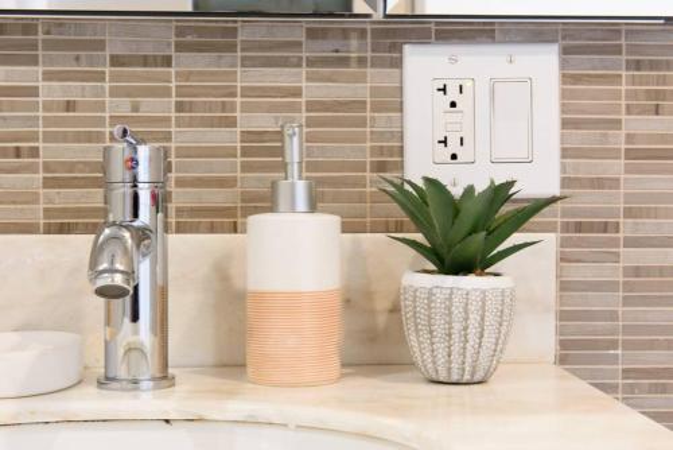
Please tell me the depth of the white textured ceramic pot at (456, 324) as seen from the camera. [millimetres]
991 mm.
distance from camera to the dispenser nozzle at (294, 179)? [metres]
1.018 m.
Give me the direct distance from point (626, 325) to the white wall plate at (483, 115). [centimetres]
20.0 cm.
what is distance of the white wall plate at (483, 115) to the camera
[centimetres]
111.0 cm.
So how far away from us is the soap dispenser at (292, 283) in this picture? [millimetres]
999 mm.
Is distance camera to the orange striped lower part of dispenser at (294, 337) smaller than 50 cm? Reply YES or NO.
NO.
